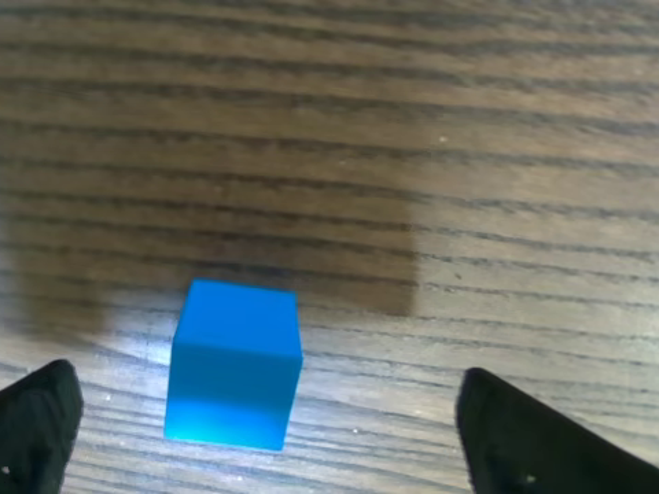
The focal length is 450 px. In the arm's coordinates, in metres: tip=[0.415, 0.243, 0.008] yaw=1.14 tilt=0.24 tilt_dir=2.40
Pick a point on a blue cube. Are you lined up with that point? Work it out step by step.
Blue cube: at (234, 362)
Spot straight below the gripper: (270, 384)
Gap right in the image ≈ -0.007 m
Gap up in the image ≈ 0.009 m
Image right, in the arm's axes = (cos(yaw), sin(yaw)) = (cos(1.14), sin(1.14)) = (0.418, 0.909)
Image up, in the arm's axes = (-sin(yaw), cos(yaw)) = (-0.909, 0.418)
Move = gap right · image right + gap up · image up = -0.007 · (0.418, 0.909) + 0.009 · (-0.909, 0.418) = (-0.011, -0.003) m
New position = tip + move = (0.415, 0.243) + (-0.011, -0.003) = (0.404, 0.240) m
Distance to move = √((-0.011)² + (-0.003)²) = 0.011 m
Lined up (within 0.02 m)? 0.011 < 0.02, so yes
